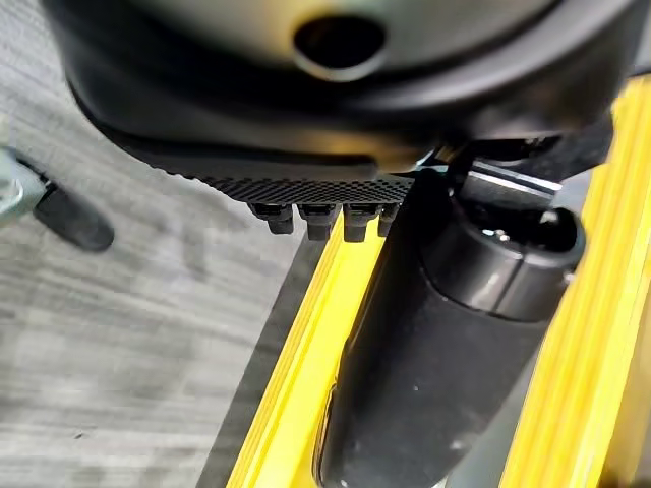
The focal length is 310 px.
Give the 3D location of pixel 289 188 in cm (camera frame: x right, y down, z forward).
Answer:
(-1.5, -1.9, 8.7)

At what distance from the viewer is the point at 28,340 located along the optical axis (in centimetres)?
47.8

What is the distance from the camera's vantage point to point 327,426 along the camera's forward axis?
0.287 ft

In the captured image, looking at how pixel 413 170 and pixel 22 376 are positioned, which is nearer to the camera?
pixel 413 170

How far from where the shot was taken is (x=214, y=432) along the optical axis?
26.89 inches

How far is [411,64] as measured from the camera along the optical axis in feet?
0.143

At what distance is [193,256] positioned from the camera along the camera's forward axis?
591mm

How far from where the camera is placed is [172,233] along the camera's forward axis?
1.851 ft

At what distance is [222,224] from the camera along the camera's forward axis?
2.004 feet

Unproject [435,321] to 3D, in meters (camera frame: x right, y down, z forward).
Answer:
(0.019, 0.013, 0.061)

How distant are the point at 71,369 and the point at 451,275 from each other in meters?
0.689

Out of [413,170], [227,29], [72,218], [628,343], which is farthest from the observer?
[72,218]

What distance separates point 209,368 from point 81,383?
20.9cm

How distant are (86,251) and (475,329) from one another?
624 millimetres

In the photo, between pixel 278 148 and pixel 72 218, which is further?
pixel 72 218

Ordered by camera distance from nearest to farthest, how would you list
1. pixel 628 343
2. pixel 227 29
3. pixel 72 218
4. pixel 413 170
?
pixel 227 29
pixel 413 170
pixel 628 343
pixel 72 218

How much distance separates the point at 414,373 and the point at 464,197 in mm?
38

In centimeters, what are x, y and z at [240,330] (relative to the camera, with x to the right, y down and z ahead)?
(-22.2, 16.3, 67.6)

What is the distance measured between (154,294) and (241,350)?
0.724 feet

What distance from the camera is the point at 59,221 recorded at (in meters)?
0.460

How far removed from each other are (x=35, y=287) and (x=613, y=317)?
0.738m

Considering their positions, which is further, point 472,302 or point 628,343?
point 628,343

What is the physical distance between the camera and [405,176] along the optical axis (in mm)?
74
